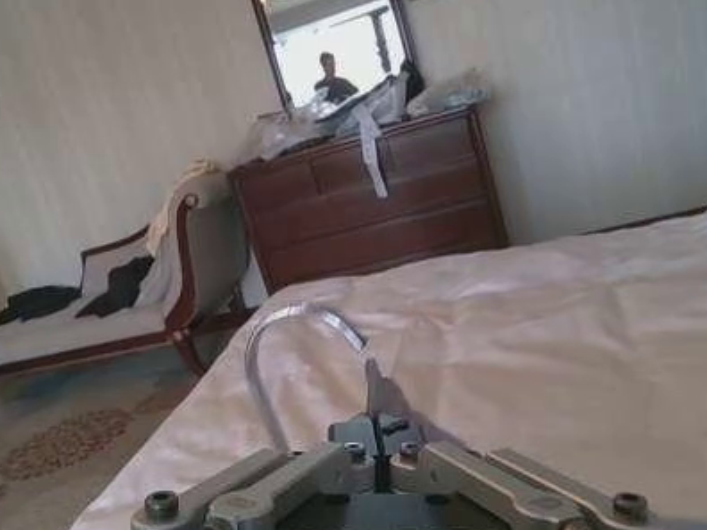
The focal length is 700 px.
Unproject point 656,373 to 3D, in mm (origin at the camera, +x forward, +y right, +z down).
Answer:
(902, 388, 140)

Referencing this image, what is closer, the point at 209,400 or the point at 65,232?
the point at 209,400

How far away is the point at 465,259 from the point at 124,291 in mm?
2326

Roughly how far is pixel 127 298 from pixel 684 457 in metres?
3.06

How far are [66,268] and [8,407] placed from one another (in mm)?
884

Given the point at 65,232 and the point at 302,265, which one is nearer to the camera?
the point at 302,265

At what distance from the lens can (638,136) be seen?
3.38 metres

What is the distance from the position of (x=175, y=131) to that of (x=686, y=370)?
3324 millimetres

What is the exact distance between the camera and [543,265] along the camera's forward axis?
1466 mm

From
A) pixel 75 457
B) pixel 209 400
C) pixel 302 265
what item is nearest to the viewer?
pixel 209 400

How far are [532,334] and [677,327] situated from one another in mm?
214

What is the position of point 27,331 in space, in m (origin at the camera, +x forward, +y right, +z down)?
(3.568, -1.691, 0.343)

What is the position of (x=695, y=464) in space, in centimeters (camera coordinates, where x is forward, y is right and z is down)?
(69.3, 33.7, 19.8)

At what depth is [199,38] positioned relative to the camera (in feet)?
11.86

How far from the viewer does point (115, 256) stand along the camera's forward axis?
3.93m

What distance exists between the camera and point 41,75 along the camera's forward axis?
3830mm

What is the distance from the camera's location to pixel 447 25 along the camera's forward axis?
3387 mm

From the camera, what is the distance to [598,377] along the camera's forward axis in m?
0.94

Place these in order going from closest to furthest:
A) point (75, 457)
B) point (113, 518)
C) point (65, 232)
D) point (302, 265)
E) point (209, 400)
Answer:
1. point (113, 518)
2. point (209, 400)
3. point (75, 457)
4. point (302, 265)
5. point (65, 232)

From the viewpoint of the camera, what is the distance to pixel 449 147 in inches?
120.55

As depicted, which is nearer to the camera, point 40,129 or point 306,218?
point 306,218

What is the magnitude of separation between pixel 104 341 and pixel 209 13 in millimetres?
1741

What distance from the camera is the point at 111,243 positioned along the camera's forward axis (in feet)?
13.21
